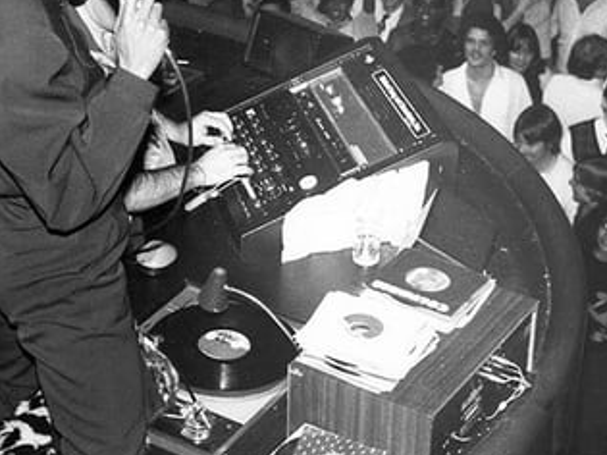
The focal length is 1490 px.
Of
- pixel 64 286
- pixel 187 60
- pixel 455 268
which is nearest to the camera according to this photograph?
pixel 64 286

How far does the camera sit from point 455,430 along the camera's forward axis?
317 centimetres

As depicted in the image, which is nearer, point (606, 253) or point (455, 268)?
point (455, 268)

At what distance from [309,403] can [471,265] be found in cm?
89

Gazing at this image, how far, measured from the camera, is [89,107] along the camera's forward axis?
264 centimetres

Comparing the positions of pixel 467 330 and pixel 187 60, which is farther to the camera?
pixel 187 60

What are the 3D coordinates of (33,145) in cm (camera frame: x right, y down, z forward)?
(-47, -14, 258)

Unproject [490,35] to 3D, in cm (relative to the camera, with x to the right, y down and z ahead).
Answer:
(75, -77, 606)

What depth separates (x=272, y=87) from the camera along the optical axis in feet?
13.0

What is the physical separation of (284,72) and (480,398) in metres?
1.66

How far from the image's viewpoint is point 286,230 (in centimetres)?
381

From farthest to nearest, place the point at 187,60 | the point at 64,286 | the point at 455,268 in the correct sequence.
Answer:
the point at 187,60 > the point at 455,268 > the point at 64,286

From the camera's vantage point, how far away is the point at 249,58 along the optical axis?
475cm

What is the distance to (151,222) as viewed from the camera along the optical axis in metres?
4.23

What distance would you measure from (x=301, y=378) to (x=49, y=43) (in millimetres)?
954

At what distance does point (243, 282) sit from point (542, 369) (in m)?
0.83

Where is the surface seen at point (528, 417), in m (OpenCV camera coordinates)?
(0.47, 0.39, 3.18)

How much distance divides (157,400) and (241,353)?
0.80 feet

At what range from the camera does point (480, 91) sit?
6.08 m

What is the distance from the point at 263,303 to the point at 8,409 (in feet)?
2.36

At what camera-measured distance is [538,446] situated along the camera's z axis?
10.5ft

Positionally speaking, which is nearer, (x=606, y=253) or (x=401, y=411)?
(x=401, y=411)

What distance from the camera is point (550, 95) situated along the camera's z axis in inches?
241
